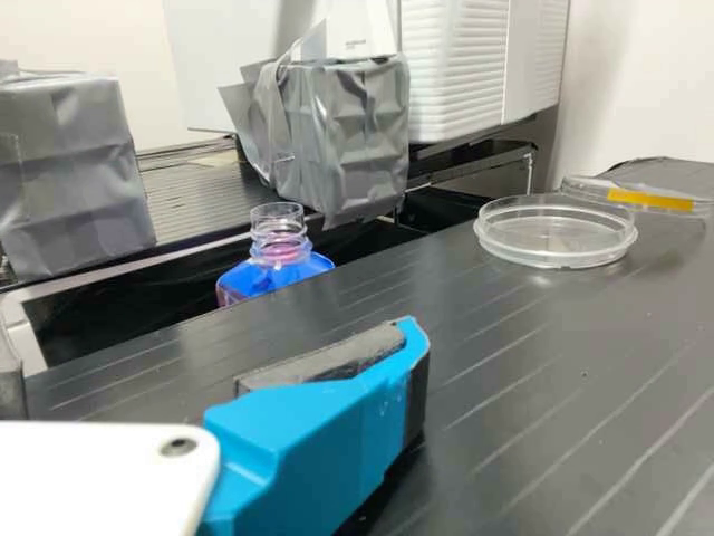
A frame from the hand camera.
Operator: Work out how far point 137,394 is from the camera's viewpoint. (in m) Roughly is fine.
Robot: About 0.19 m.
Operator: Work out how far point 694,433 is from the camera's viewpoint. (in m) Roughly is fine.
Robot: About 0.16 m.
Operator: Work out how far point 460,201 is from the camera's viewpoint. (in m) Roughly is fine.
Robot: About 0.73 m.
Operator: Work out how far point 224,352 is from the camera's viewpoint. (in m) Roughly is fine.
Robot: About 0.22 m.
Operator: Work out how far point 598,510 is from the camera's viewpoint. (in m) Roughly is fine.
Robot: About 0.13 m.
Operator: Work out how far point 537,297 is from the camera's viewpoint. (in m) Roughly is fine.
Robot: About 0.25 m.
